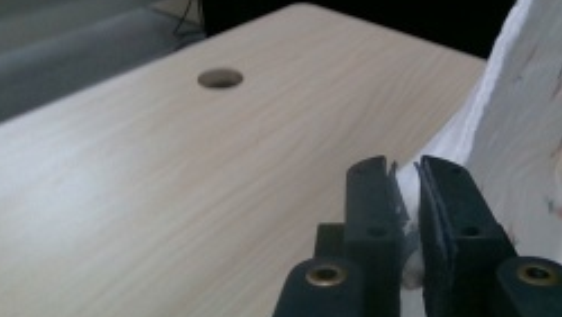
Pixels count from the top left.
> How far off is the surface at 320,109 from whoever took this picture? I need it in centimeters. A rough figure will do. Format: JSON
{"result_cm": 51}
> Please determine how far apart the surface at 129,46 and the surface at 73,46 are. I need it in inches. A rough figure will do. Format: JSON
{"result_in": 8}
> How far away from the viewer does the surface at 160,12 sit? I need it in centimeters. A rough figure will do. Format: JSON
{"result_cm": 245}
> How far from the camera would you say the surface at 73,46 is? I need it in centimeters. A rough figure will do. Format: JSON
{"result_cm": 214}
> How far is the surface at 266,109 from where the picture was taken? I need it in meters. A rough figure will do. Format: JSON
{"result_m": 0.51}
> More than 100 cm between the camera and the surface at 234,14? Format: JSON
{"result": true}
